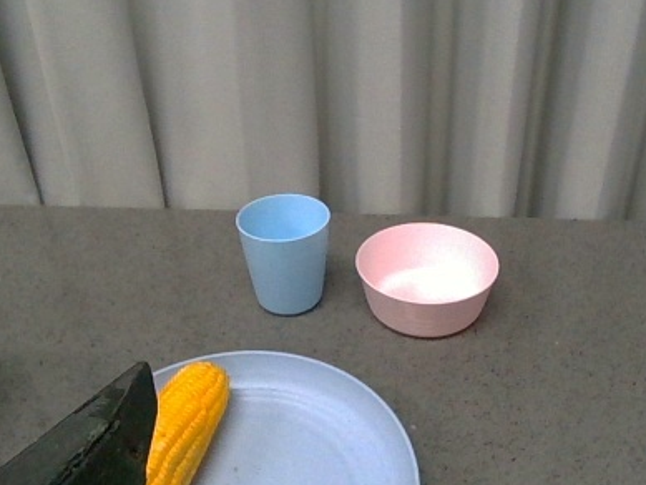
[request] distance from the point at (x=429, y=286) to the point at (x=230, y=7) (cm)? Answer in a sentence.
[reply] The actual distance between the point at (x=429, y=286) and the point at (x=230, y=7) is close to 31.8 cm.
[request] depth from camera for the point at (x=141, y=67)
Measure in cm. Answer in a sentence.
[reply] Along the camera's viewing axis, the point at (x=141, y=67) is 68.0 cm out.
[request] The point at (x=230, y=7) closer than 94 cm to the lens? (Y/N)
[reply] Y
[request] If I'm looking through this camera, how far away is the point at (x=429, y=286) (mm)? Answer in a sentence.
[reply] The z-distance from the camera to the point at (x=429, y=286) is 596 mm.
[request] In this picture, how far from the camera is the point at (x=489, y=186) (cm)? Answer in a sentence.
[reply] The z-distance from the camera to the point at (x=489, y=186) is 70.3 cm.
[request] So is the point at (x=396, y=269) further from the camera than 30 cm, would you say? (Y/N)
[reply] Y
